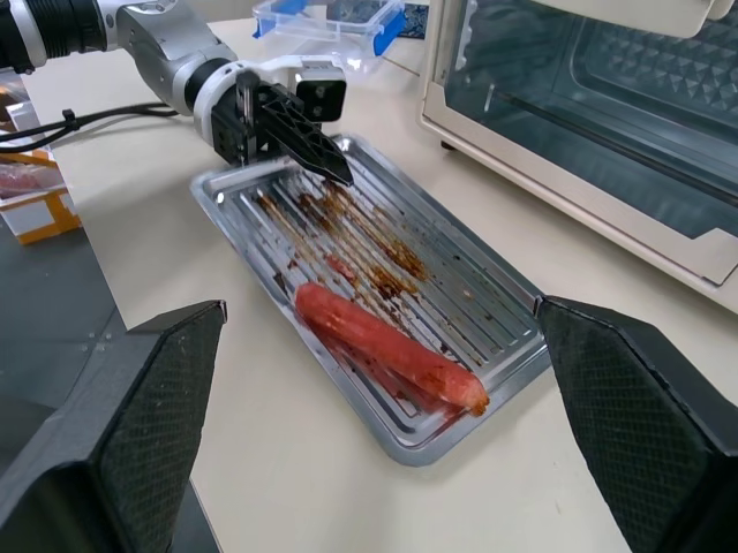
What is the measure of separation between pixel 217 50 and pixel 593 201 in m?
0.29

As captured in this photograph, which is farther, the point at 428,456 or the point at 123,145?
the point at 123,145

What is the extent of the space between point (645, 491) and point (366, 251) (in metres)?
0.25

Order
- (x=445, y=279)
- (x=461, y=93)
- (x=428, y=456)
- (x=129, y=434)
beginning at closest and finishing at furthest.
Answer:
(x=129, y=434) → (x=428, y=456) → (x=445, y=279) → (x=461, y=93)

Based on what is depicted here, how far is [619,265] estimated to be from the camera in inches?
12.73

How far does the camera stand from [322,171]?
0.983 ft

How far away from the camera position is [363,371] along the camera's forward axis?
0.767 ft

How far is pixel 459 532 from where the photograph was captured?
0.19 metres

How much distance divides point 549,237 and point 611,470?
0.30 m

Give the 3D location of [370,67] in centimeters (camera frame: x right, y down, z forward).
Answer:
(0.9, -25.8, 55.8)

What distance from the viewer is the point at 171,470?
7.2 centimetres

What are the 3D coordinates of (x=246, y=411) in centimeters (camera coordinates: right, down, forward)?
(-5.9, 6.9, 23.0)

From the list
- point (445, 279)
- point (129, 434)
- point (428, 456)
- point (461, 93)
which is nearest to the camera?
point (129, 434)

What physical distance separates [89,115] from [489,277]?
391 millimetres

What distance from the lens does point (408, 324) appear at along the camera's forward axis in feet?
0.86

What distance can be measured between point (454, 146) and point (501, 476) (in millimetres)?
279

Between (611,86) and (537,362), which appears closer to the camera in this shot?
(537,362)

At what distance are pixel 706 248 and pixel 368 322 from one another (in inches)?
8.29

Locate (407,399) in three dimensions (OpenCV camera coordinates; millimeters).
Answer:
(22, 60, 223)

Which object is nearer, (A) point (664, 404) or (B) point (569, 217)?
(A) point (664, 404)

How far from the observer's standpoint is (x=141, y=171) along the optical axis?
0.38 meters

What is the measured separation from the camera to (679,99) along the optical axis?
367mm

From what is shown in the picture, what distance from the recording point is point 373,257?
30.1 cm
